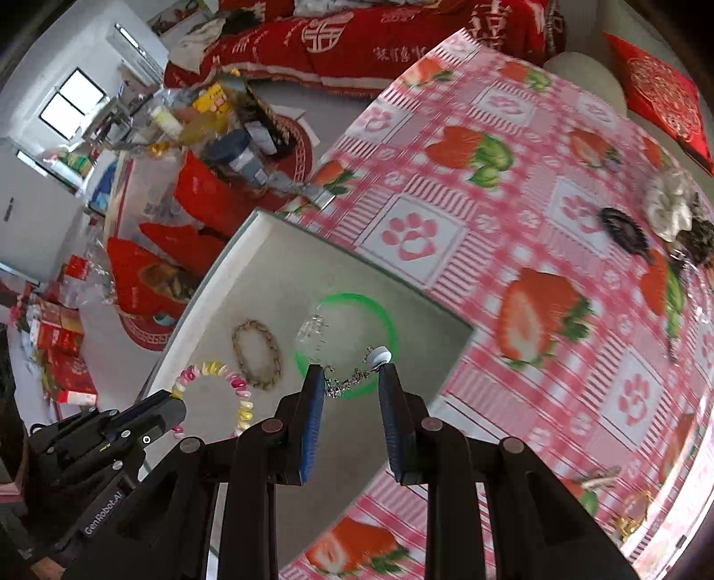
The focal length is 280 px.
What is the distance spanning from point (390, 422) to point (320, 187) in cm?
23.7

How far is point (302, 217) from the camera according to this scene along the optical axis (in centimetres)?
26.2

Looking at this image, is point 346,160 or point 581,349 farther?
point 346,160

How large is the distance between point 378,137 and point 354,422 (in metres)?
0.286

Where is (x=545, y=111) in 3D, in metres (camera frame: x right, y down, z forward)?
(0.252, -0.249, 0.218)

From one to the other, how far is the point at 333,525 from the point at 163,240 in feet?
1.495

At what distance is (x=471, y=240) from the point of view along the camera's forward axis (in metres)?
0.204

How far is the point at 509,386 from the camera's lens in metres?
0.168

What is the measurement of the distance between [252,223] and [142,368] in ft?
3.745

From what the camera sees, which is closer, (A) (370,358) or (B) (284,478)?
(B) (284,478)

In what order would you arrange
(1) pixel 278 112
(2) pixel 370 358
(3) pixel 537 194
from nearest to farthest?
(2) pixel 370 358
(3) pixel 537 194
(1) pixel 278 112

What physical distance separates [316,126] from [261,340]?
1159 millimetres

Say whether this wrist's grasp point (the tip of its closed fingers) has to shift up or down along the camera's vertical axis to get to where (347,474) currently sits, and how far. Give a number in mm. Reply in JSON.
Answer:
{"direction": "down", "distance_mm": 90}

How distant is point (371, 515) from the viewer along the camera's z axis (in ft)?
0.547

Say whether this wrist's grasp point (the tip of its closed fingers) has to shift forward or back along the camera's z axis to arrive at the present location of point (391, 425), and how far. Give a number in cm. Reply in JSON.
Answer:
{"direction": "back", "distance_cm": 4.6}

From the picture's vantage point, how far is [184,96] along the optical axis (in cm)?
163.1

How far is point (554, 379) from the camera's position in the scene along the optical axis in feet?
0.515

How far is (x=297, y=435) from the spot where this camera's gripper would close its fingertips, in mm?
56

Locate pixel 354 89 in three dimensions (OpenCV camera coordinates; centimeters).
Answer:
(2.3, -96.5, 95.7)

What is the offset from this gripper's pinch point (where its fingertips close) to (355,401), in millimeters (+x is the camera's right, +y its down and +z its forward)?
(3, 34, 62)

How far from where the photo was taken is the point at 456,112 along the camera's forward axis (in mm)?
248

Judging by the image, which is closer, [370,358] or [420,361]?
[370,358]

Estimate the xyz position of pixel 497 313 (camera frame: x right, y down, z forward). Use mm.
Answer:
(111, 7, 184)

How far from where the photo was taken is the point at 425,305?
0.177m

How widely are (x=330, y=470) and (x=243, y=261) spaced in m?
0.202

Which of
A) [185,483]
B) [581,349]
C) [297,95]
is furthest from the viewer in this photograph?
[297,95]

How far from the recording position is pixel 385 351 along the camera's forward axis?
0.127 metres
